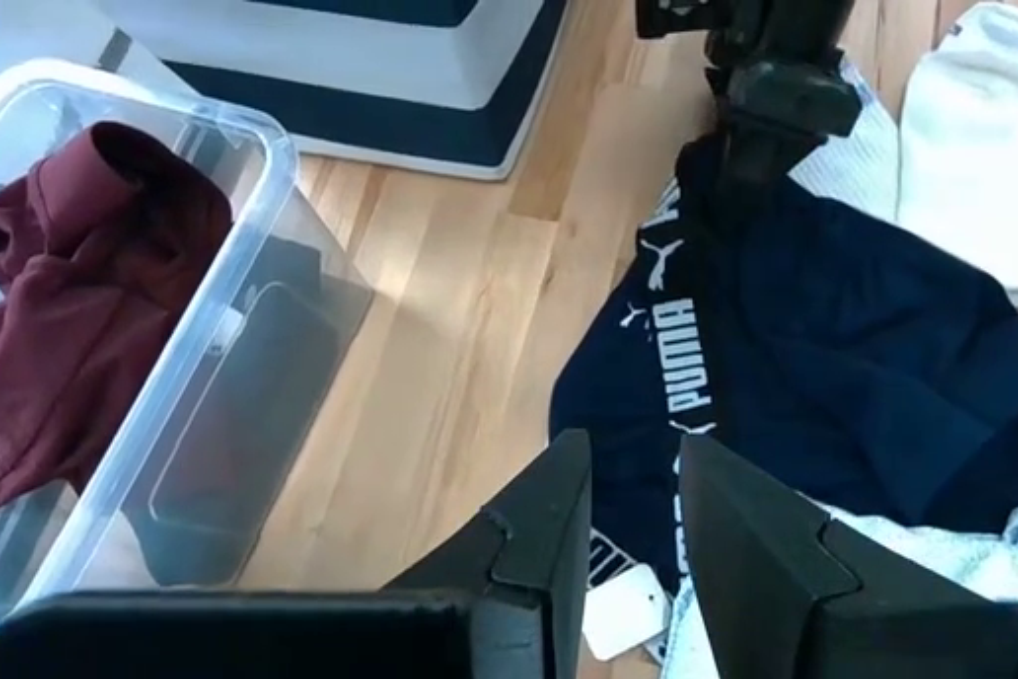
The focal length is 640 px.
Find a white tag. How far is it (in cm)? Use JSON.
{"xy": [620, 612], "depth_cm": 35.5}
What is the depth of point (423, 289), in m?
0.441
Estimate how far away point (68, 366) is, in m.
0.290
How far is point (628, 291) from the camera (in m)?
0.407
